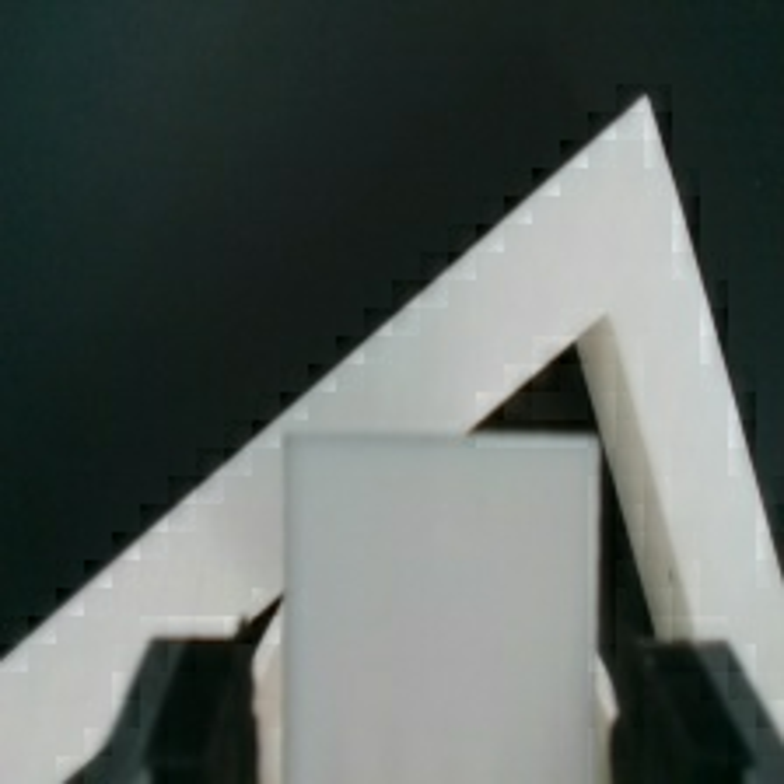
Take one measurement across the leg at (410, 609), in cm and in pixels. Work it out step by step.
Actual span ≈ 3.6 cm
Opposite edges: (285, 609), (596, 609)
Apparent span = 596 - 285 = 311 px
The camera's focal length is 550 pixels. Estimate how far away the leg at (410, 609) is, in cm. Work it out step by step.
Depth = focal length * actual span / apparent span = 550 * 3.6 / 311 = 6.4 cm
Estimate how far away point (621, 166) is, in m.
0.123
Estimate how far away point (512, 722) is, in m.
0.064
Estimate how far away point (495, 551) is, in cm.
6.4
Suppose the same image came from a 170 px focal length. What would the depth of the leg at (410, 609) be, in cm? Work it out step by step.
Depth = focal length * actual span / apparent span = 170 * 3.6 / 311 = 2.0 cm
